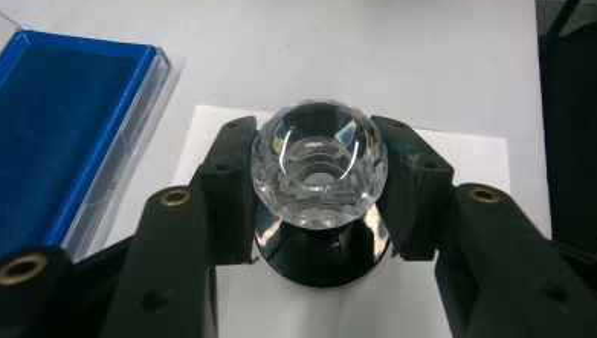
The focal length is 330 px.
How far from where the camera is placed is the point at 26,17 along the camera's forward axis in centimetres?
20.9

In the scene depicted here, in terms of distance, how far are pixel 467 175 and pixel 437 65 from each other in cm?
6.0

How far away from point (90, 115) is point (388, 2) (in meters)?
0.168

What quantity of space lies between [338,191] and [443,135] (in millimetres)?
88

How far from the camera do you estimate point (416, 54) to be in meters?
0.171

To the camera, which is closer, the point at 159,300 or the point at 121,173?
the point at 159,300

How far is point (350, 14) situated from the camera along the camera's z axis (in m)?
0.186

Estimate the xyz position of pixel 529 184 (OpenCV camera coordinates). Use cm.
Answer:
(9.8, 0.6, 14.0)

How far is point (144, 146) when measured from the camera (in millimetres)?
163

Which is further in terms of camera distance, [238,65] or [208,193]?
[238,65]

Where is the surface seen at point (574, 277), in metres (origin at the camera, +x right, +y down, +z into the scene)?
(0.045, 0.018, 0.054)

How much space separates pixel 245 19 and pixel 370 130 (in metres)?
0.135

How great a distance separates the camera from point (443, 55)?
0.169 m

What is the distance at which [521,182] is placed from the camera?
140 mm

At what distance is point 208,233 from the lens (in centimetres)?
7.0

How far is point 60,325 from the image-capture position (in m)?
0.055

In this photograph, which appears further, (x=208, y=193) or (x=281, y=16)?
(x=281, y=16)
